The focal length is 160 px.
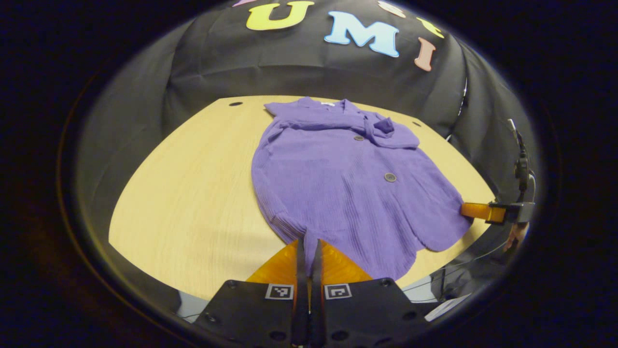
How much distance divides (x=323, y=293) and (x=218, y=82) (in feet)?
3.347

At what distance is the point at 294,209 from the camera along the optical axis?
206 millimetres

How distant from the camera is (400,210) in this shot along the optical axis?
20.5 cm

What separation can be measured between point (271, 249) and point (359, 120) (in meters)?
0.421

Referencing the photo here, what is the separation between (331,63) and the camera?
0.565 meters

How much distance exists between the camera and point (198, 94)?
640mm

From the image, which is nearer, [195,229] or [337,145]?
[195,229]

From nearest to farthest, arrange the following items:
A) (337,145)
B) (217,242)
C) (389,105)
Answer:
(217,242), (337,145), (389,105)

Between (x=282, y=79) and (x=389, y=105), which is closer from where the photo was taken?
(x=282, y=79)

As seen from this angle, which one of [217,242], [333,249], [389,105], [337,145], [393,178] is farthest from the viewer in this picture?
[389,105]

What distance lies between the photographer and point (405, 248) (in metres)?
0.160

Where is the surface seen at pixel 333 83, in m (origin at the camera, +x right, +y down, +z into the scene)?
(0.132, -0.555, 0.654)

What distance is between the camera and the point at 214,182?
0.759 feet

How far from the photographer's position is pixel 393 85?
622 mm

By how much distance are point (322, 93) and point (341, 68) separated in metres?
0.191

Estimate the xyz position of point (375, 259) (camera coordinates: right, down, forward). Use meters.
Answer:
(0.082, 0.114, 0.151)

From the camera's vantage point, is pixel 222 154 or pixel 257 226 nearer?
pixel 257 226

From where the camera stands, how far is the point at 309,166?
0.274 meters

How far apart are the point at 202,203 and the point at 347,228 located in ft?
0.717

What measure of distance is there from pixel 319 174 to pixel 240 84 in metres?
0.791

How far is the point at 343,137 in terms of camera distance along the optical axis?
363 millimetres

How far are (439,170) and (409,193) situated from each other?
0.170 metres

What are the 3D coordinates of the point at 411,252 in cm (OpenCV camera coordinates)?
(14.1, 11.7, 15.4)
